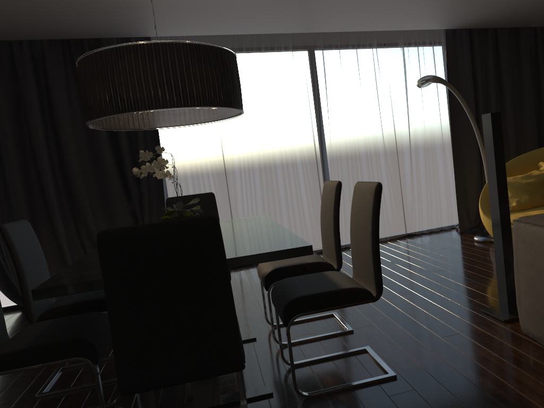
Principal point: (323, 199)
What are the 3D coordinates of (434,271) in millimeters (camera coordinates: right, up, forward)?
(1004, -651, 4232)

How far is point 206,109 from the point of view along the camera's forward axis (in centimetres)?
232

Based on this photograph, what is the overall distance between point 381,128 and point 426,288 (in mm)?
2665

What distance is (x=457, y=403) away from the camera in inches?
78.9

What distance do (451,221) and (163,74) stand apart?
495 centimetres

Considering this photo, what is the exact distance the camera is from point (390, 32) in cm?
590

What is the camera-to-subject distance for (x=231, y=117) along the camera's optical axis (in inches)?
109

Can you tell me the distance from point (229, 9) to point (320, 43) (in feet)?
5.70

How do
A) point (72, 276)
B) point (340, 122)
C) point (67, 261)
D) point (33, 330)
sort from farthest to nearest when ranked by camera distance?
point (340, 122), point (67, 261), point (33, 330), point (72, 276)

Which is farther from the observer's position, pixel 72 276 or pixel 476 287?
pixel 476 287

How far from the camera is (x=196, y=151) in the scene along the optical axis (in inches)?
203

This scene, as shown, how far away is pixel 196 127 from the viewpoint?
17.0 feet

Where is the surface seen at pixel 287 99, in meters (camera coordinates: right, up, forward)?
(-0.43, 1.18, 5.51)

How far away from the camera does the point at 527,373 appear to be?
2185mm

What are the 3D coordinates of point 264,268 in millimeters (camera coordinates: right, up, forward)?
(-374, -441, 2977)

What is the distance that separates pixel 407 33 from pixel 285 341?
4.49 meters

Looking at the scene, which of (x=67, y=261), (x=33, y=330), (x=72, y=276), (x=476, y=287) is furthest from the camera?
(x=67, y=261)

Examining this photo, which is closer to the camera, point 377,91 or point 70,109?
point 70,109

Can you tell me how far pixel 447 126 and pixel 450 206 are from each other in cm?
107

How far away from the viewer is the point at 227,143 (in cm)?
527

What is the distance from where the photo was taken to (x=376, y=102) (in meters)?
5.83

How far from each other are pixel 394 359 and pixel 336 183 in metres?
1.10

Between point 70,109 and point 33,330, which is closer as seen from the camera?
point 33,330
